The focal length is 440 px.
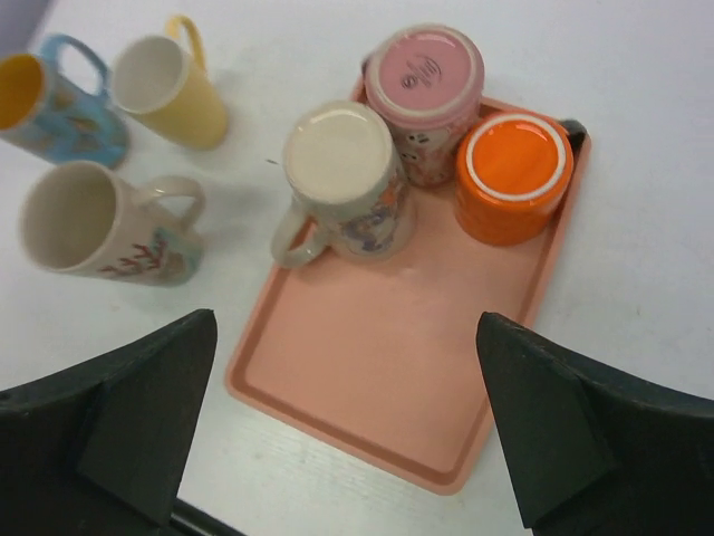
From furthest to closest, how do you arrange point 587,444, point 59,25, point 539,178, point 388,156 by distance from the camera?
point 59,25, point 539,178, point 388,156, point 587,444

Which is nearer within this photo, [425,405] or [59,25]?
[425,405]

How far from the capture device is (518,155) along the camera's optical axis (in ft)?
1.056

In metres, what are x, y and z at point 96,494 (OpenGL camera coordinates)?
(-0.047, -0.042, -0.079)

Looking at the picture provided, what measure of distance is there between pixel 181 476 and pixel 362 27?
0.494m

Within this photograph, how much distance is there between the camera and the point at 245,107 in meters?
0.494

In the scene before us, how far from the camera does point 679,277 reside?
37.5cm

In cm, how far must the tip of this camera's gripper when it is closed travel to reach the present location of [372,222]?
18.3

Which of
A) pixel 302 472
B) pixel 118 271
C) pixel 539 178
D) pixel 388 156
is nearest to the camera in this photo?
pixel 388 156

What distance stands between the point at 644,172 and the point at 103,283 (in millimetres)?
560

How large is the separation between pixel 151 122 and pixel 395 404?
0.343 metres

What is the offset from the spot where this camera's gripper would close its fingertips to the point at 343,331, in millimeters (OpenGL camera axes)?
(-8, -41, -259)

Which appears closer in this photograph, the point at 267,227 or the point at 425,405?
the point at 425,405

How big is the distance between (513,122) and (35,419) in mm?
338

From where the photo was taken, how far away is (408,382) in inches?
15.27

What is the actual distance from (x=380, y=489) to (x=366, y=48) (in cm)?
44.6

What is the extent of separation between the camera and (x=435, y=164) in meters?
0.370

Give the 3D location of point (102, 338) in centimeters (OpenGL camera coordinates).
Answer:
(-27.1, -7.8, -46.7)

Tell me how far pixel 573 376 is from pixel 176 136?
1.459 feet

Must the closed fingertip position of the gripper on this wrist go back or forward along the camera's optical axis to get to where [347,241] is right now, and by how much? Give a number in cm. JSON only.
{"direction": "forward", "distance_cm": 20.8}

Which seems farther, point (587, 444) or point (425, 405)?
point (425, 405)

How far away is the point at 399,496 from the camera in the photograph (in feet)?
1.249

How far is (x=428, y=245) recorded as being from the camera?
40.9 centimetres

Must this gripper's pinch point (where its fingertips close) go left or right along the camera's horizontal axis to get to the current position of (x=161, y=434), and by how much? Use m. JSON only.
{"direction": "left", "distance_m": 0.044}

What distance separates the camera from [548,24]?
1.465 ft

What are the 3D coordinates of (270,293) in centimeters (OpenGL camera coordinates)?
(-7.8, -2.5, -41.0)

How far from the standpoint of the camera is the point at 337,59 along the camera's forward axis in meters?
0.485
